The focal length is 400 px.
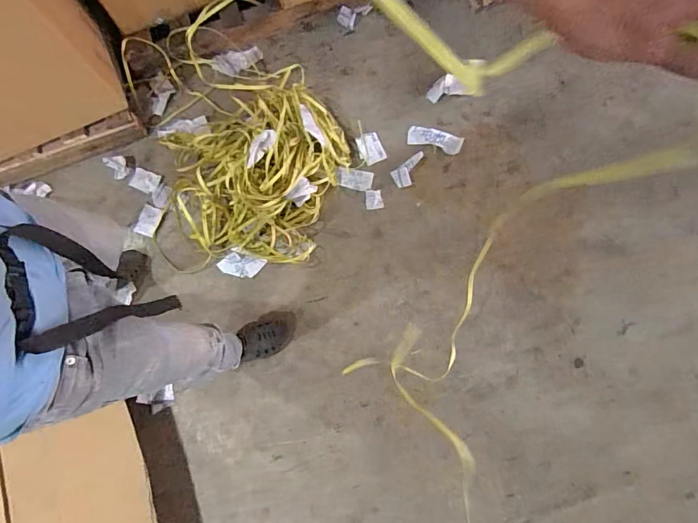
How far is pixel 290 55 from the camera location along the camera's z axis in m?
1.556

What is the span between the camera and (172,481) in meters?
1.226

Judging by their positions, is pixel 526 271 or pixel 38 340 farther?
pixel 526 271

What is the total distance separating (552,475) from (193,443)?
1115 millimetres

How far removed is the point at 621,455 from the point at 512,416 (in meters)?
0.361

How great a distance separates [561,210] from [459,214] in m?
0.360

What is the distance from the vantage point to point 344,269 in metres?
1.395

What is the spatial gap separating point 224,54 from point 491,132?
1046mm

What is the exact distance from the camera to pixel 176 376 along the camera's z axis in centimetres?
73.0

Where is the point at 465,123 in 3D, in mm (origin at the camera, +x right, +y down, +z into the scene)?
(421, -500, 1474)

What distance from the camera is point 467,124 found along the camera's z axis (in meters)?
1.474

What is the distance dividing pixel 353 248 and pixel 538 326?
2.185ft

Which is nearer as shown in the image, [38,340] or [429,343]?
[38,340]

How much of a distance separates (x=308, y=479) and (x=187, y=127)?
4.214 ft

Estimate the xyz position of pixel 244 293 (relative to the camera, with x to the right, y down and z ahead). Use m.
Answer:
(-0.365, 0.111, 1.394)

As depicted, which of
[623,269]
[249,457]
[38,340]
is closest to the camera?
[38,340]

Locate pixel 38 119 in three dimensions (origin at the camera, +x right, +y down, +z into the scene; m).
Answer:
(-0.976, -0.445, 1.251)

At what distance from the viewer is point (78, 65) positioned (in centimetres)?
116.1

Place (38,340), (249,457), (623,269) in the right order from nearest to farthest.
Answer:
(38,340) < (249,457) < (623,269)

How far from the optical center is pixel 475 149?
1473mm

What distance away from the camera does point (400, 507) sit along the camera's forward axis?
1.222 metres

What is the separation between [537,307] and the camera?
4.439ft
